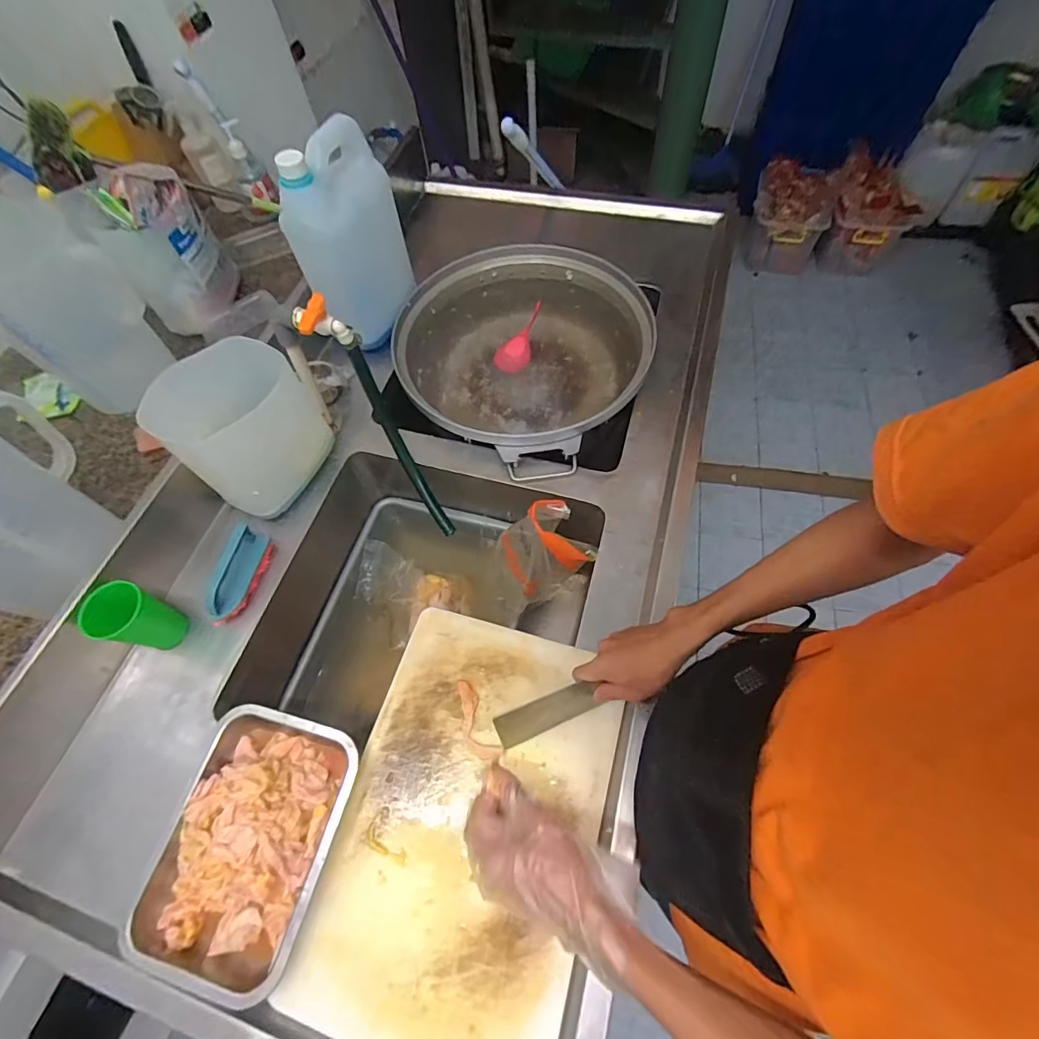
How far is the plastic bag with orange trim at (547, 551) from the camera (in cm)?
76.7
